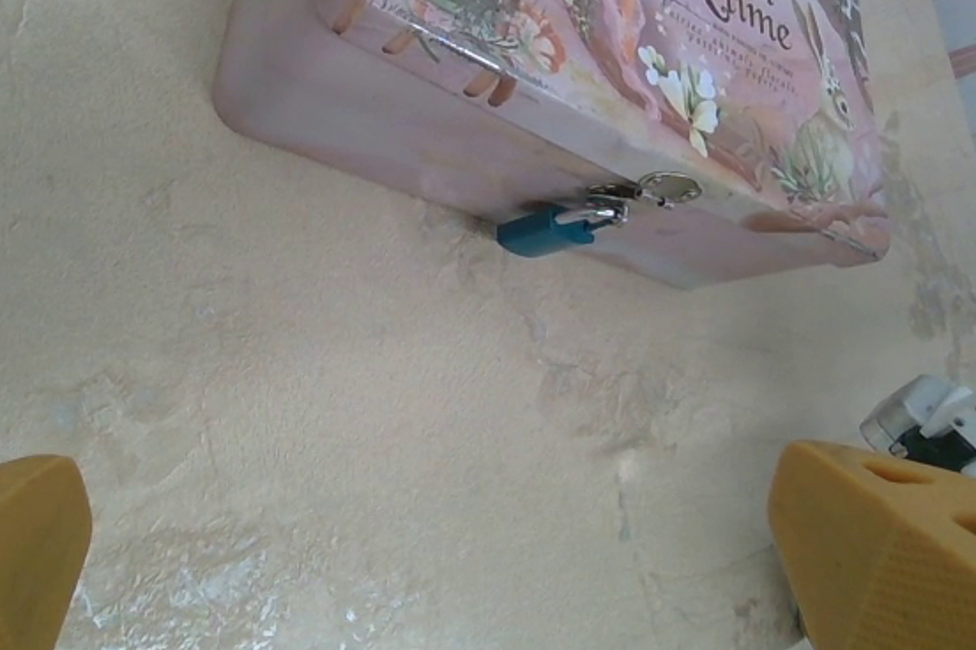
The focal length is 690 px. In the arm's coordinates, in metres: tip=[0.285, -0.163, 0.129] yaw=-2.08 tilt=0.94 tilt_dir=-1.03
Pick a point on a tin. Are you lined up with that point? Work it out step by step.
Tin: pixel (441, 99)
Spot straight below the gripper: (178, 466)
Gap right in the image: about 0.036 m
Gap up in the image: about 0.089 m
Image right, in the arm's axes = (cos(yaw), sin(yaw)) = (cos(-2.08), sin(-2.08)) = (-0.487, -0.873)
Image up, in the arm's axes = (-sin(yaw), cos(yaw)) = (0.873, -0.487)
Move = gap right * image right + gap up * image up = 0.036 * (-0.487, -0.873) + 0.089 * (0.873, -0.487) = (0.060, -0.075) m
Target = tip + move = (0.285, -0.163) + (0.060, -0.075) = (0.345, -0.238) m
Distance to move = sqrt(0.060^2 + (-0.075)^2) = 0.096 m
Lined up (within 0.02 m)? 0.096 >= 0.02, so no
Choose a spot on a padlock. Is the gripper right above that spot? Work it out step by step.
Padlock: pixel (538, 228)
Spot straight below the gripper: (178, 466)
Gap right in the image: about 0.106 m
Gap up in the image: about 0.077 m
Image right, in the arm's axes = (cos(yaw), sin(yaw)) = (cos(-2.08), sin(-2.08)) = (-0.487, -0.873)
Image up, in the arm's axes = (-sin(yaw), cos(yaw)) = (0.873, -0.487)
Move = gap right * image right + gap up * image up = 0.106 * (-0.487, -0.873) + 0.077 * (0.873, -0.487) = (0.016, -0.130) m
Target = tip + move = (0.285, -0.163) + (0.016, -0.130) = (0.301, -0.293) m
Distance to move = sqrt(0.016^2 + (-0.130)^2) = 0.131 m
Lined up (within 0.02 m)? 0.131 >= 0.02, so no
